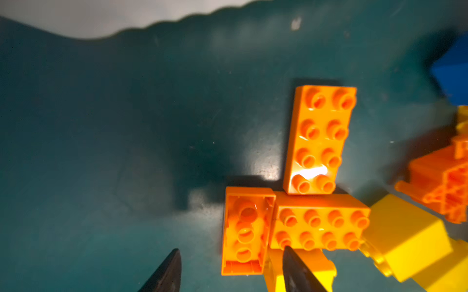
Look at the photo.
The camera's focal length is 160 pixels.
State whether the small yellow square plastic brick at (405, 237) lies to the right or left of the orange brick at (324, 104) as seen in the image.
right
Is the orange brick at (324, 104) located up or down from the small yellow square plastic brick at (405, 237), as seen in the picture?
up
